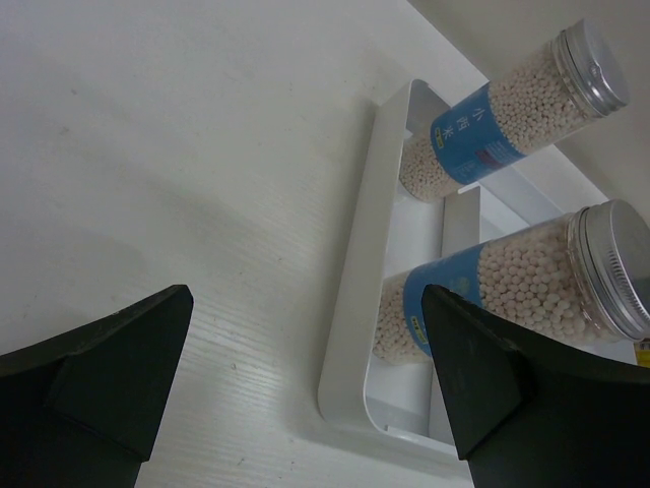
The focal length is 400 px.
Relative to my fingers, the grey-lidded jar located at <567, 85> is on my right.
Seen from the camera, the grey-lidded jar located at <567, 85> lies at a depth of 9.0 inches.
